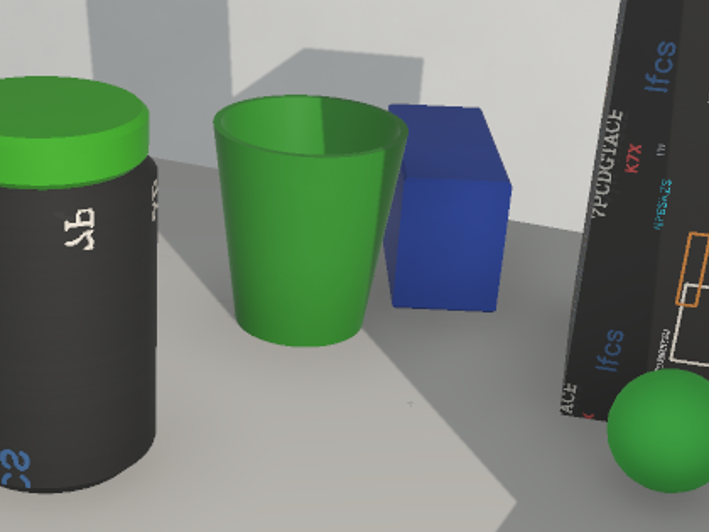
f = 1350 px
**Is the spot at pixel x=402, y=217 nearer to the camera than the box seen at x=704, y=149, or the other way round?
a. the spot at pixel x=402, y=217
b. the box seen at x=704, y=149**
b.

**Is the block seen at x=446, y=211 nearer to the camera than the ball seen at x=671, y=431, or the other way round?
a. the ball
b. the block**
a.

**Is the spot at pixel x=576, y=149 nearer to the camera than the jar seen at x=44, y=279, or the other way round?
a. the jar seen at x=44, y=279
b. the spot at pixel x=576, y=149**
a.

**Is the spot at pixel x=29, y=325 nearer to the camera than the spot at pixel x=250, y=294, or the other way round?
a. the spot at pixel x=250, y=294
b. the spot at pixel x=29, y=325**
b.

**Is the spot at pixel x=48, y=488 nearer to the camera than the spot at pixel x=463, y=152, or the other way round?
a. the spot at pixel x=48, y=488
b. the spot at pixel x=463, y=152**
a.

